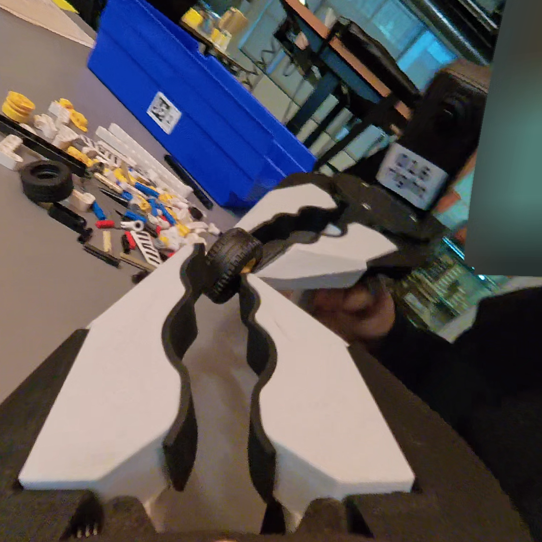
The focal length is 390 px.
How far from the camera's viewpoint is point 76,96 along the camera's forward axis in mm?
408

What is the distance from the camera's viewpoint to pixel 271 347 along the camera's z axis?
9.4 centimetres

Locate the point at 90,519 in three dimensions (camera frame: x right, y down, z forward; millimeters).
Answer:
(-28, 39, 55)

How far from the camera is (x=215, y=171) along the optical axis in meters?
0.471

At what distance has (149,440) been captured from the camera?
2.58 inches

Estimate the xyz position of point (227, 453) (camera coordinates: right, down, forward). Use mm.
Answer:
(-24, 98, 197)

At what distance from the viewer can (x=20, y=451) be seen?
6.2 centimetres

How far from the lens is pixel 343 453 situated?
68 millimetres

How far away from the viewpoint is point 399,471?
6.6cm

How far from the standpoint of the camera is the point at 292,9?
1635 millimetres

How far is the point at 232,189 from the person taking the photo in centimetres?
46.7

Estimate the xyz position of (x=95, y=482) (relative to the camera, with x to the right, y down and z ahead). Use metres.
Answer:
(-0.029, 0.035, 0.058)
